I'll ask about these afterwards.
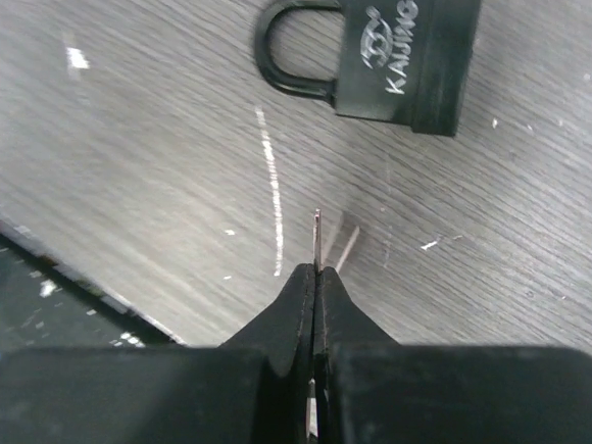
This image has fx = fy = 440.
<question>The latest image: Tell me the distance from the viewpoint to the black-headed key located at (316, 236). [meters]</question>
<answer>0.202</answer>
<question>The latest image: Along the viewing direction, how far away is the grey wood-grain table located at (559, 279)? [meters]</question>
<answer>0.179</answer>
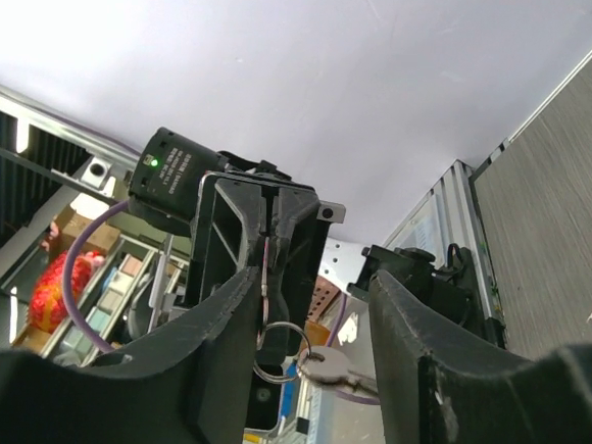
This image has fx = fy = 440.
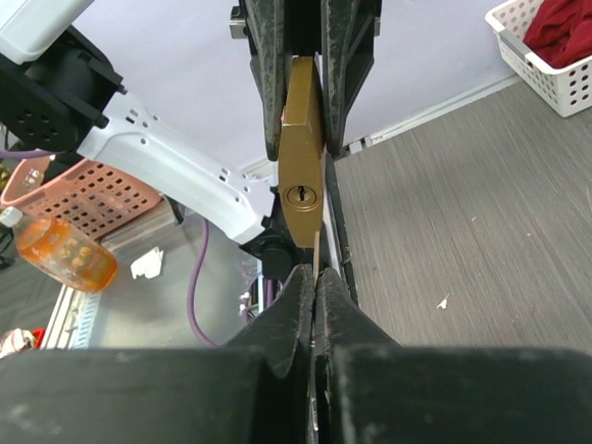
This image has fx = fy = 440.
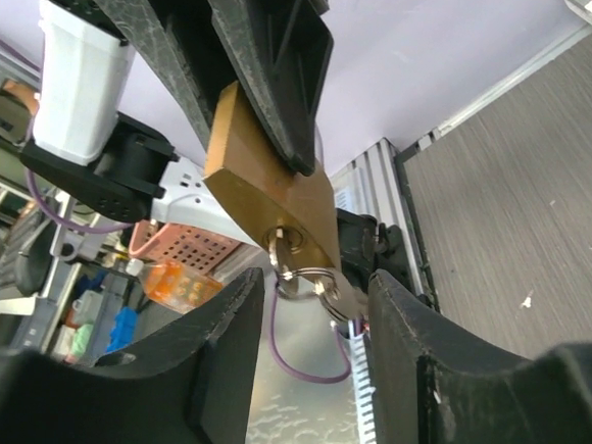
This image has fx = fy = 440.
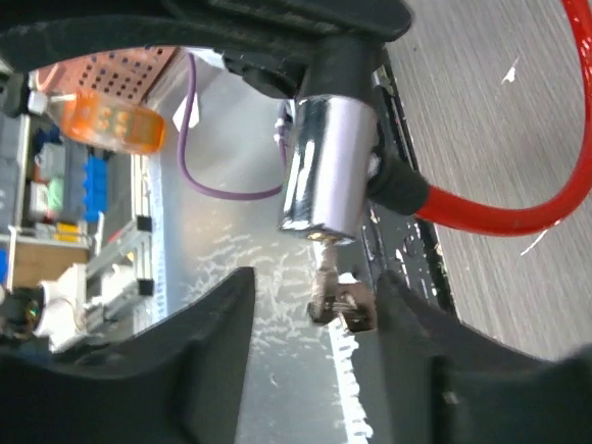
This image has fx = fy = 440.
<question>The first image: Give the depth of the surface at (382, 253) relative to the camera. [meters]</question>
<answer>0.197</answer>
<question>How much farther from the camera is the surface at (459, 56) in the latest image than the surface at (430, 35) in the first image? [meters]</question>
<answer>0.230</answer>
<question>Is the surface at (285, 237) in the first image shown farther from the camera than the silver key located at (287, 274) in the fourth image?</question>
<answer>Yes.</answer>
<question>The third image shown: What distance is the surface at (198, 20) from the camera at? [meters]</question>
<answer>0.657</answer>
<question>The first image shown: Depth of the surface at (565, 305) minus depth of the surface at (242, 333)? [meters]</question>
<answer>0.090</answer>
